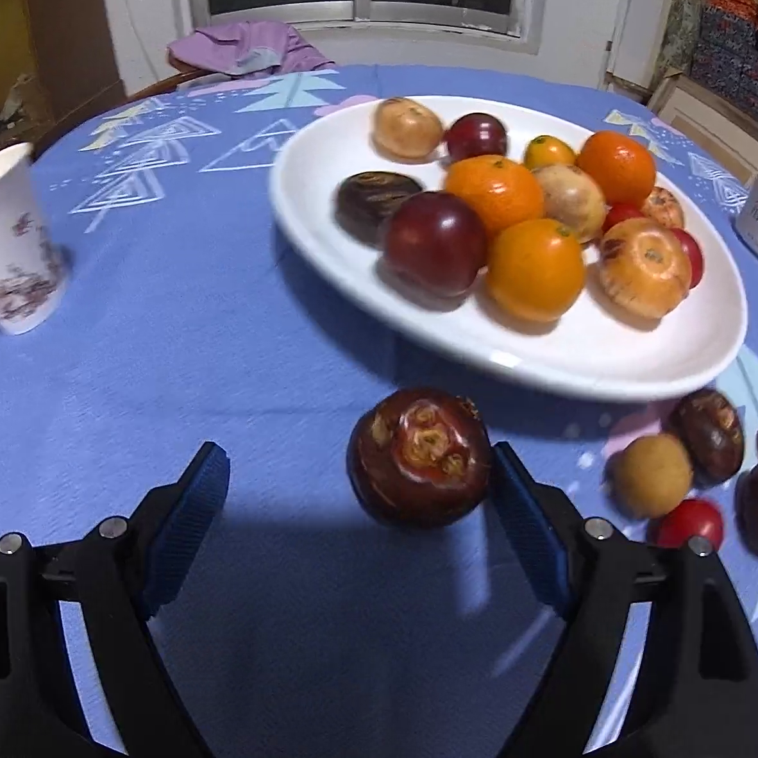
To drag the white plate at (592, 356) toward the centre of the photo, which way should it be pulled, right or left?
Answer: left
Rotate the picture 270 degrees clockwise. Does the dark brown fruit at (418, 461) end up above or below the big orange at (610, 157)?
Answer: below
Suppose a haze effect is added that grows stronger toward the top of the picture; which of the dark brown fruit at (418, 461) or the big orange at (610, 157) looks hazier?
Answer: the big orange
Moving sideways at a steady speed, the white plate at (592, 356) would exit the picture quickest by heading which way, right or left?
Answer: right
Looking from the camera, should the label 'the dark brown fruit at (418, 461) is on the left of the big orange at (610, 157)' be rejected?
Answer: no
